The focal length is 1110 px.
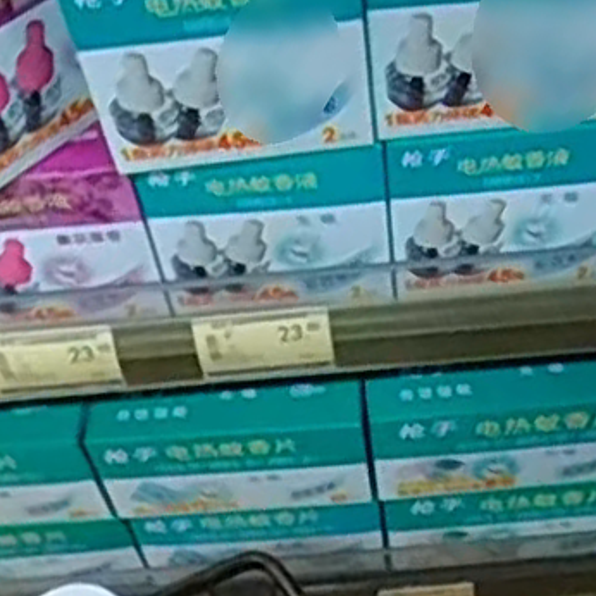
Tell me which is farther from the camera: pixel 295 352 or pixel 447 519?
pixel 447 519

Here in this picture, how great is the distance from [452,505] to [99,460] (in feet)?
0.74

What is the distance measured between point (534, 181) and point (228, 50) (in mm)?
157

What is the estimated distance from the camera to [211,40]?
1.424 feet

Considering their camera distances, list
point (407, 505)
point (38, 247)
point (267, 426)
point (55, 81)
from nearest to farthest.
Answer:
point (55, 81), point (38, 247), point (267, 426), point (407, 505)

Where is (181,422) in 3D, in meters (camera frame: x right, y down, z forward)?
(-0.068, 0.074, 0.660)

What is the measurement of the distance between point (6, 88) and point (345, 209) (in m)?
0.16

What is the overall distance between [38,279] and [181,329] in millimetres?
72

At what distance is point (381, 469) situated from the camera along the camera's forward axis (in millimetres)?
683

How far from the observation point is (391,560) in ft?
2.50

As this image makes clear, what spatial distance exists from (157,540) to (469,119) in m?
0.40

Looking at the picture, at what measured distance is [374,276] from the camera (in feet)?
1.80

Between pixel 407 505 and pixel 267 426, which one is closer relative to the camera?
pixel 267 426

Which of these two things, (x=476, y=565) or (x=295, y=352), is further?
(x=476, y=565)

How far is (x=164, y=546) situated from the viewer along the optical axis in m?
0.76

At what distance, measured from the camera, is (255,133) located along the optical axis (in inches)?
18.64

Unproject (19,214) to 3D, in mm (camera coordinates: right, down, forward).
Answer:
(-125, -38, 516)

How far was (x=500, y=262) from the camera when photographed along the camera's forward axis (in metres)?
0.54

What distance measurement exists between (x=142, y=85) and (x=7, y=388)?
0.21 meters

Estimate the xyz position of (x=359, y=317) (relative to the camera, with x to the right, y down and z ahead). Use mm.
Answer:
(31, 10, 560)

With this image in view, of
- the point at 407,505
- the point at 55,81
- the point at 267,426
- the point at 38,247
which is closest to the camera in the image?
the point at 55,81

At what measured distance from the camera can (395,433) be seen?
654 mm

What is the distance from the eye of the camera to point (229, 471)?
67.8 centimetres
